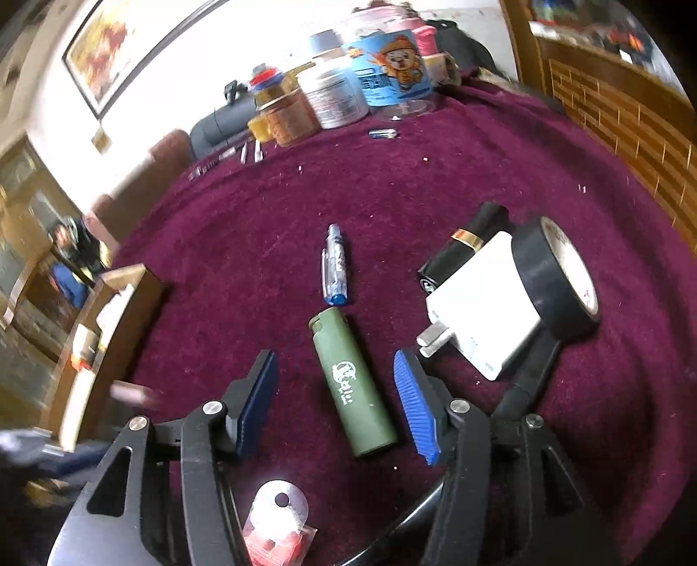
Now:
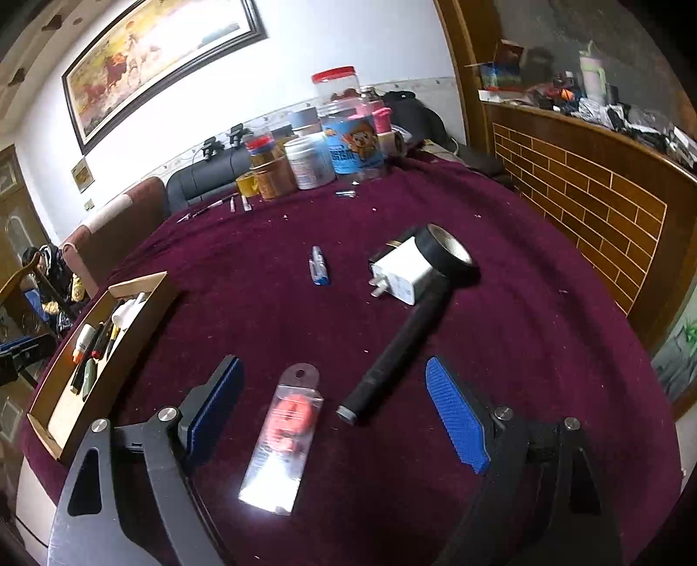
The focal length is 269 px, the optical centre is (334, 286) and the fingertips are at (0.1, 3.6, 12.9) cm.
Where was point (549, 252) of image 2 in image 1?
[681, 280]
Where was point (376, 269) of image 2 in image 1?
[435, 309]
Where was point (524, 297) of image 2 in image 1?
[652, 373]
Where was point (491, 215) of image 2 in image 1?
[599, 191]
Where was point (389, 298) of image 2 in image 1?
[452, 357]
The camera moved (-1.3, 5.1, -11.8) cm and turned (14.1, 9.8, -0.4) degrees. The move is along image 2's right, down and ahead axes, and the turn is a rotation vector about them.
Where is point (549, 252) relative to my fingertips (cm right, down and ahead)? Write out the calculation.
Same point in image 1: (681, 280)
Lens distortion: too large to triangulate
Estimated depth ≈ 19.8 cm
Right of the camera ≈ 20.8 cm
Down from the camera ≈ -3.3 cm
From the fingertips = (right, down, depth) - fingertips = (20.8, -3.3, 19.8) - (0.1, 3.6, 12.9) = (20.7, -6.9, 6.9) cm
Between the fingers? no
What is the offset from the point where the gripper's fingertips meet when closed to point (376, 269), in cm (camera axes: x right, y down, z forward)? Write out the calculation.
Same point in image 1: (435, 309)
Lens distortion: small
Without the rotation = (435, 309) rotated by (-14.1, -9.8, 0.4) degrees = (388, 376)
Disparity in y = 376 - 269 = 107 px
Pixels from centre = 376 - 286 = 90 px
Depth = (focal length · move down - pixels from centre · move ahead) / disparity = (269 · 5.1 - 90 · (-11.8)) / 107 = (1371.9 - (-1062)) / 107 = 2433.9 / 107 = 22.7 cm
Right of the camera = (x - centre x) · depth / focal length = (376 - 334) · 22.7 / 269 = 3.5 cm
Down from the camera = (y - centre y) · depth / focal length = (269 - 286) · 22.7 / 269 = -1.4 cm
From the fingertips = (right, down, depth) - fingertips = (3.5, -1.4, 22.7) - (0.1, 3.6, 12.9) = (3.4, -5.0, 9.8) cm
Between the fingers? no
